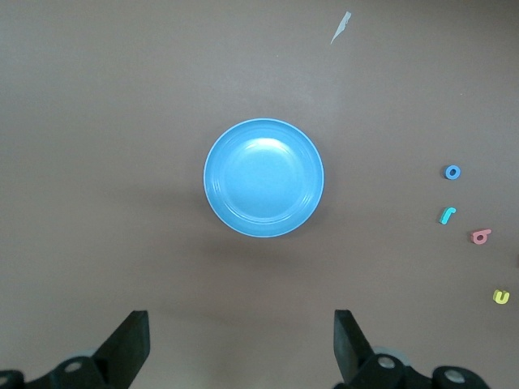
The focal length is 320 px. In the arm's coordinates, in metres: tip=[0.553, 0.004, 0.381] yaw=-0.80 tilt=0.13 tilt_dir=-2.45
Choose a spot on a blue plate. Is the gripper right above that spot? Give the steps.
Blue plate: pixel (263, 179)
Spot straight below the gripper: (258, 187)
Error right in the image ≈ 0.010 m
Error up in the image ≈ 0.013 m
Image right, in the arm's axes = (cos(yaw), sin(yaw)) = (cos(-0.80), sin(-0.80)) = (0.697, -0.717)
Image up, in the arm's axes = (-sin(yaw), cos(yaw)) = (0.717, 0.697)
Move = error right × image right + error up × image up = 0.010 × (0.697, -0.717) + 0.013 × (0.717, 0.697) = (0.016, 0.002) m
New position = tip + move = (0.553, 0.004) + (0.016, 0.002) = (0.569, 0.006) m
Distance to move = √(0.016² + 0.002²) = 0.016 m
Lined up (within 0.02 m)? 0.016 < 0.02, so yes
